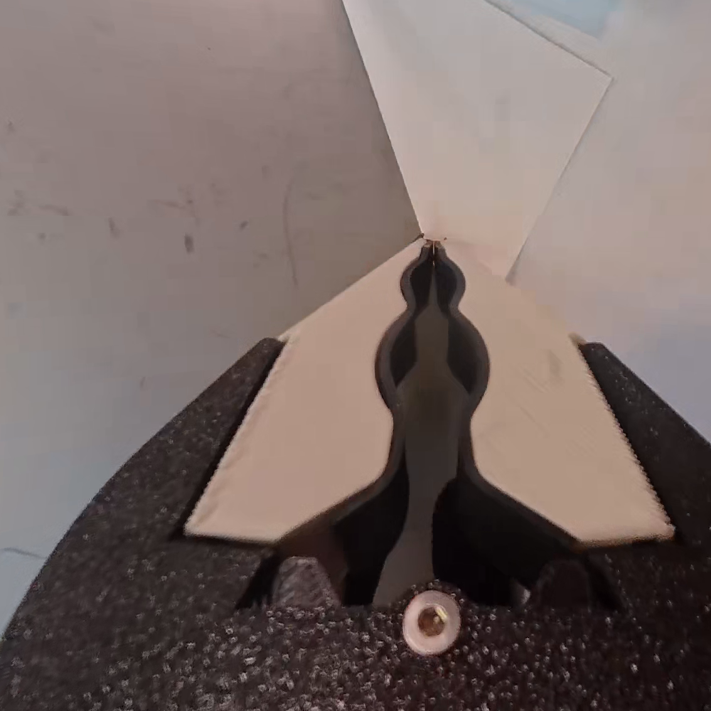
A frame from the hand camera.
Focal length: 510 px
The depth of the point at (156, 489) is 7.8 cm.
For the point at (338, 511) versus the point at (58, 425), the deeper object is the point at (58, 425).
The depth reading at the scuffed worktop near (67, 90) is 15.8 cm.
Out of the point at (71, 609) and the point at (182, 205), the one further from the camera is the point at (182, 205).
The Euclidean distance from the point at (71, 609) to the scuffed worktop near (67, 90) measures 15.0 cm.
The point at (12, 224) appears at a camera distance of 16.0 cm.
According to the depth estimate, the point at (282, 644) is 5.6 cm from the camera.
